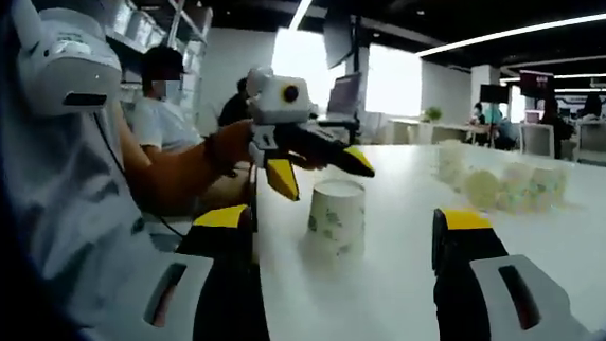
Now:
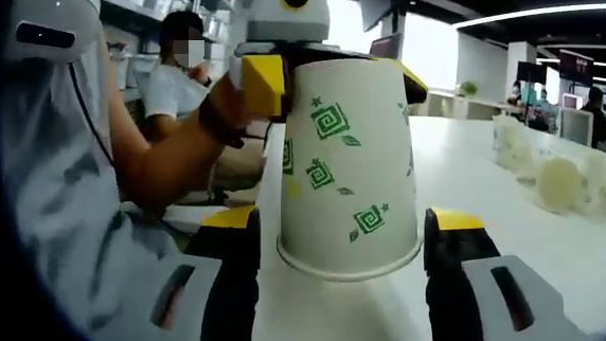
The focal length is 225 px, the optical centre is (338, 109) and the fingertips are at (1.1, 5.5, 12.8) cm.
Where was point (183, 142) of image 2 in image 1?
[183, 170]
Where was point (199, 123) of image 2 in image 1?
[203, 154]
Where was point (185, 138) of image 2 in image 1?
[186, 167]
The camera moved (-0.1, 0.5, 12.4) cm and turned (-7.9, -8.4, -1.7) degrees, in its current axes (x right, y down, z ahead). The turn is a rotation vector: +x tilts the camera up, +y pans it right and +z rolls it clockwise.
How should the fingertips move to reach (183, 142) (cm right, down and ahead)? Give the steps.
Same point in image 1: (183, 170)
Lens distortion: too large to triangulate
Depth by eye ≈ 25.8 cm
Right of the camera ≈ -21.6 cm
Down from the camera ≈ 4.7 cm
Offset = (right, down, depth) - fingertips = (-21.6, 4.7, 25.8) - (1.1, 5.5, 12.8) = (-22.7, -0.8, 13.0) cm
Between the fingers? no
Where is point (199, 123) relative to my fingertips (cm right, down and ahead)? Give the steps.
Same point in image 1: (203, 154)
Lens distortion: too large to triangulate
Depth by eye ≈ 26.8 cm
Right of the camera ≈ -19.2 cm
Down from the camera ≈ 2.0 cm
Offset = (right, down, depth) - fingertips = (-19.2, 2.0, 26.8) - (1.1, 5.5, 12.8) = (-20.3, -3.5, 14.0) cm
Between the fingers? no
